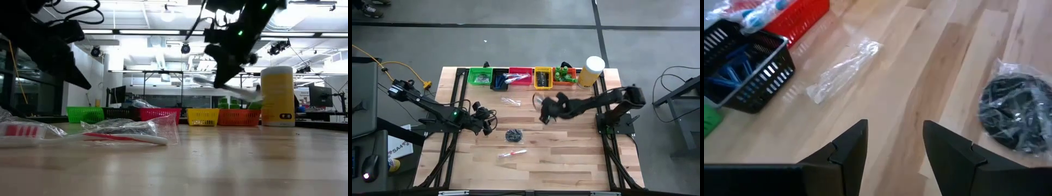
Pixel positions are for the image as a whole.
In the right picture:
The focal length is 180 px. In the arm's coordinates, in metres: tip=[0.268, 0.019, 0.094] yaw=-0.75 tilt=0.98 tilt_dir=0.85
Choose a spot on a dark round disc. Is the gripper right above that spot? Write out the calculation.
Dark round disc: pixel (1017, 111)
Going straight down, the gripper lands at: (893, 168)
Offset right in the image ≈ 0.125 m
Offset up in the image ≈ 0.044 m
Image right, in the arm's axes = (cos(yaw), sin(yaw)) = (cos(-0.75), sin(-0.75)) = (0.732, -0.682)
Image up, in the arm's axes = (-sin(yaw), cos(yaw)) = (0.682, 0.732)
Move = offset right · image right + offset up · image up = 0.125 · (0.732, -0.682) + 0.044 · (0.682, 0.732) = (0.122, -0.053) m
New position = tip + move = (0.268, 0.019) + (0.122, -0.053) = (0.390, -0.034) m
Length of the move = √(0.122² + (-0.053)²) = 0.133 m
Lined up (within 0.02 m)? 0.133 ≥ 0.02, so no
